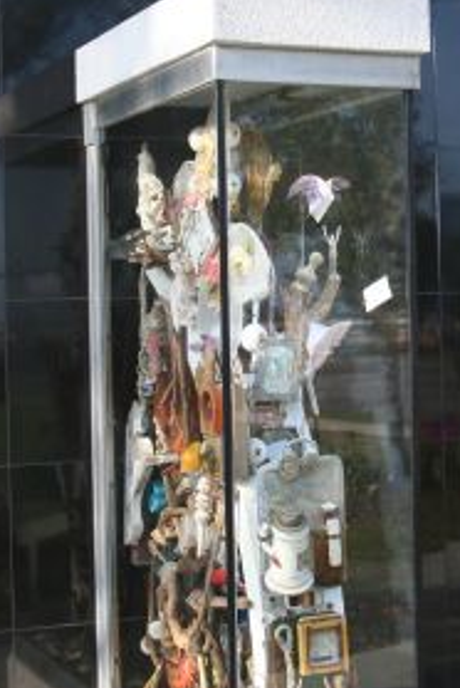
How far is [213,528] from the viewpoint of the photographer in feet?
15.0

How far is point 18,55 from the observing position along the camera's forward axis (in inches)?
208

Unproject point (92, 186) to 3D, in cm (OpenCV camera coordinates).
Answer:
(-51, -59, 527)

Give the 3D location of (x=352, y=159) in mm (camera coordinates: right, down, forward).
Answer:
(380, -572, 4319)

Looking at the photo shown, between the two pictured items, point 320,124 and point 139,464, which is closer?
point 320,124

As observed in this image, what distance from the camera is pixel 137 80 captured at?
4691 mm

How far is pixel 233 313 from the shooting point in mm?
4223

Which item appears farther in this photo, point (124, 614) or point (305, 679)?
point (124, 614)

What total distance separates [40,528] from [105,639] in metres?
0.49

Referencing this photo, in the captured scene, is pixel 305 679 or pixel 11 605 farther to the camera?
pixel 11 605

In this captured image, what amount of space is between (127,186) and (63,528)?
1327mm

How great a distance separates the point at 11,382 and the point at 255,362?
52.0 inches

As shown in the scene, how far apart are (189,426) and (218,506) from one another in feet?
1.09

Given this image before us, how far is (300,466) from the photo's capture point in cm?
442

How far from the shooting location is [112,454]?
209 inches

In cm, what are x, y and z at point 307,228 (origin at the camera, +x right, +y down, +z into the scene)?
(24, -36, 438)

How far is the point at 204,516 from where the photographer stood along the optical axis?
466 cm

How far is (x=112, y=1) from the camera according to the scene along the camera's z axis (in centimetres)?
543

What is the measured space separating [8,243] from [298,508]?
164cm

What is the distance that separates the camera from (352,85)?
13.8 feet

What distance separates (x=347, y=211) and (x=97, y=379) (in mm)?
1433
